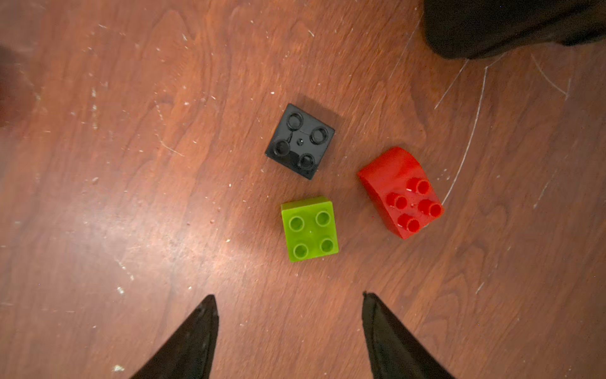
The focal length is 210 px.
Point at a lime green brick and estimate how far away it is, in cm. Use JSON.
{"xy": [308, 216], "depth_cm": 13.0}
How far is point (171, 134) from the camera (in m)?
0.137
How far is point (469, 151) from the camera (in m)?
0.154
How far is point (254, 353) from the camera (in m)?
0.160
